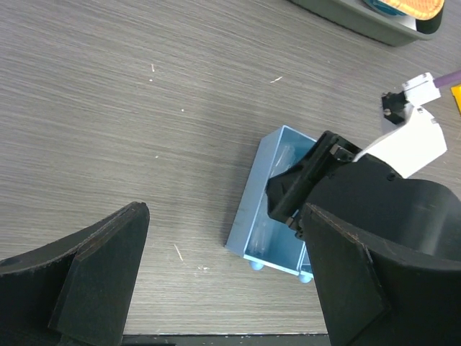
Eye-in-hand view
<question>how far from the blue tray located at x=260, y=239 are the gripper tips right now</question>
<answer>Around 25.2 cm</answer>
